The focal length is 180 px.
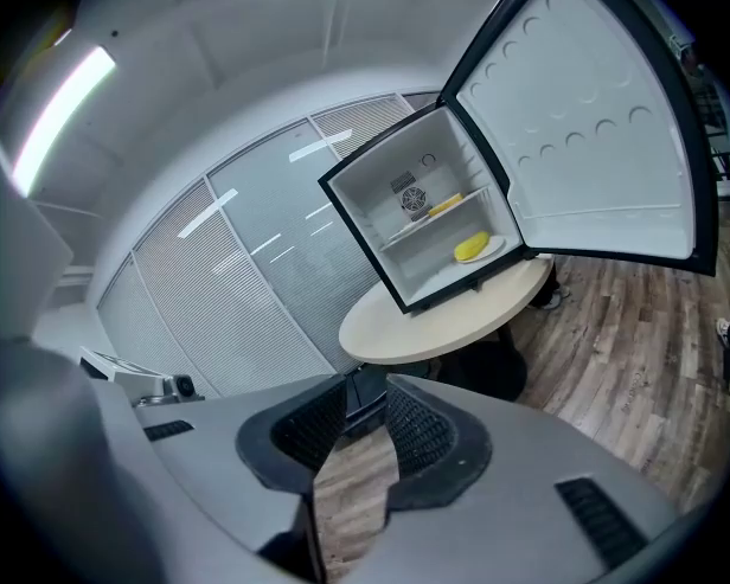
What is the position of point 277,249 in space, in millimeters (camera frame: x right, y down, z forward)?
(-712, -349, 1362)

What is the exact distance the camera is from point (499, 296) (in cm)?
35.7

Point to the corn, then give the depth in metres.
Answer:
[469,248], 0.460 metres

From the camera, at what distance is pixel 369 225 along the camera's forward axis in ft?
1.872

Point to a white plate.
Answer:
(495, 243)

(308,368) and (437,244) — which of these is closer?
(437,244)

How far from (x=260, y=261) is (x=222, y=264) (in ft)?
1.161

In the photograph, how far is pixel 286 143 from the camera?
4.242ft

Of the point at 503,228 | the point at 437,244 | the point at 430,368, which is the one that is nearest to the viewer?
the point at 503,228

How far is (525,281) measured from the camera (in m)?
0.333

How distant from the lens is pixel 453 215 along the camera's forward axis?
57.4 cm

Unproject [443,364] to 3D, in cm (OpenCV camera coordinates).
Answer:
(32.2, 29.6, 67.1)

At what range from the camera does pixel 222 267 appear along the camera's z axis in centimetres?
128.0

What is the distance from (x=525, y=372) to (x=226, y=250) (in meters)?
2.226

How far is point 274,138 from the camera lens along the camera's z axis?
126.1cm

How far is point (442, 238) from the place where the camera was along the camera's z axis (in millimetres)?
613

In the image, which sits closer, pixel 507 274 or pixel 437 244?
pixel 507 274

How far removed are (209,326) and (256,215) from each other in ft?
3.511

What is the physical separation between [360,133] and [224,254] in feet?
5.570

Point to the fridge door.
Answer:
(589, 143)
